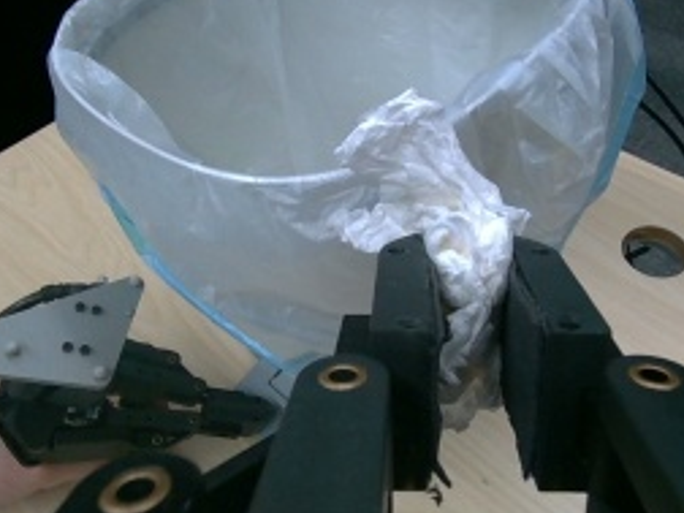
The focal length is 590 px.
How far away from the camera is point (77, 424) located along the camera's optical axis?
12.50 inches

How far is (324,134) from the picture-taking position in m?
0.377

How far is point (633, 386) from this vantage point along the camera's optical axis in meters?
0.065

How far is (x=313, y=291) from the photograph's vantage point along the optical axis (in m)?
0.209

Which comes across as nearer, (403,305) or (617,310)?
(403,305)

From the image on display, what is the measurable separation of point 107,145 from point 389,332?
0.163m

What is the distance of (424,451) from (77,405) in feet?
0.925

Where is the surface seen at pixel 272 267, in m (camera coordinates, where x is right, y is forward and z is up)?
(-0.021, 0.194, -0.003)

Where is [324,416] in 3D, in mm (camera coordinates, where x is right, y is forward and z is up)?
(-2, 65, -17)

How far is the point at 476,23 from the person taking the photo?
0.992ft

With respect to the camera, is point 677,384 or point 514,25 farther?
point 514,25

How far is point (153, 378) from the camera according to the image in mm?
339

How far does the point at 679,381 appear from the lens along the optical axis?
0.215 feet

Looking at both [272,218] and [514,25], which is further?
[514,25]

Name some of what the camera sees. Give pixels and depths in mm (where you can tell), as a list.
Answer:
- crumpled white tissue (435, 191): 123 mm
- clear bag (242, 123)

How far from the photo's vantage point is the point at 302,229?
17.9 centimetres

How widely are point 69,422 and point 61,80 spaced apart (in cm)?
17.8

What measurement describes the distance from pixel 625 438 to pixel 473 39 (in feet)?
0.939
